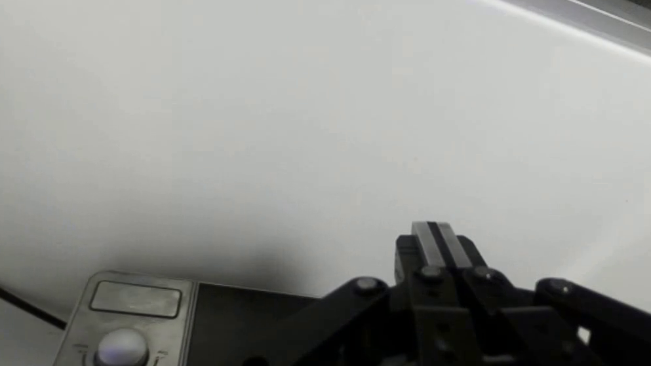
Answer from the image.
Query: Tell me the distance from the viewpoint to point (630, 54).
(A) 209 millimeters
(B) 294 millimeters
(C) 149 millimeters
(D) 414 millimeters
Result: B
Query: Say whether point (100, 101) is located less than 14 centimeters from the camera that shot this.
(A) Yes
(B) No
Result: B
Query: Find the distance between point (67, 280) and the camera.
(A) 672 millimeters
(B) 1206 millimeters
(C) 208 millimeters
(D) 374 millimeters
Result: D
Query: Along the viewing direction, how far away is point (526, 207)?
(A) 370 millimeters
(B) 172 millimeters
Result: A
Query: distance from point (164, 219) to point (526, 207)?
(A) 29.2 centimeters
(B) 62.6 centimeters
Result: A
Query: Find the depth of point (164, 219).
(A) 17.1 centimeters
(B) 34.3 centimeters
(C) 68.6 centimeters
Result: B
